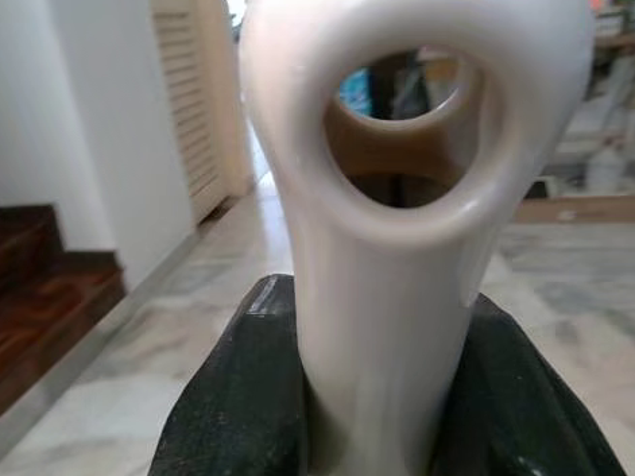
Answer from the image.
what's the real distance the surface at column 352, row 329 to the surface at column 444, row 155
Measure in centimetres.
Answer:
2.3 cm
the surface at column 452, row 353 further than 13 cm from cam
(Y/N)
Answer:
N
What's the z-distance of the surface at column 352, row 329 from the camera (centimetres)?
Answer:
6.0 cm
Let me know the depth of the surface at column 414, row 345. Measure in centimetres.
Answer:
6.1 cm
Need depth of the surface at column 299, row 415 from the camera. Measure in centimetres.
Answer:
6.2 cm
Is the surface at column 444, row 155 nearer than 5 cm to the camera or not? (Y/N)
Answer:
N
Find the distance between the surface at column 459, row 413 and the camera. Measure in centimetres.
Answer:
7.2 cm
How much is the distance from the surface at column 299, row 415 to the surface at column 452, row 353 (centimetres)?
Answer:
2.0 cm
